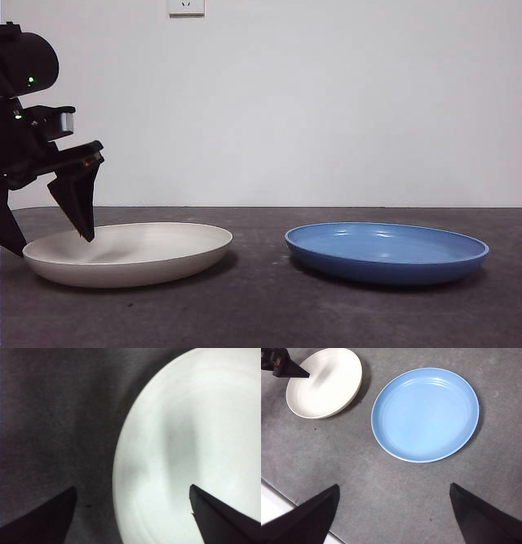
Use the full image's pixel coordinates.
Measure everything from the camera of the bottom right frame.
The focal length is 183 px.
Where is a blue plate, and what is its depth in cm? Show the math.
Pixel: (425, 414)
Edges: (371, 415), (479, 415)
Size in the image = 479 − 371 = 108 px
Actual size ≈ 19.9 cm
Depth = focal length × actual size ÷ size in the image = 183 × 19.9 ÷ 108 = 33.7 cm
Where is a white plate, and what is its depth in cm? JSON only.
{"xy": [326, 382], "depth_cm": 45.4}
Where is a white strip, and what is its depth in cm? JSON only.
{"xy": [273, 500], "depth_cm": 38.2}
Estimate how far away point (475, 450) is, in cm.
32.3
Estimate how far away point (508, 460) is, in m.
0.304
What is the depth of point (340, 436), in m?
0.399
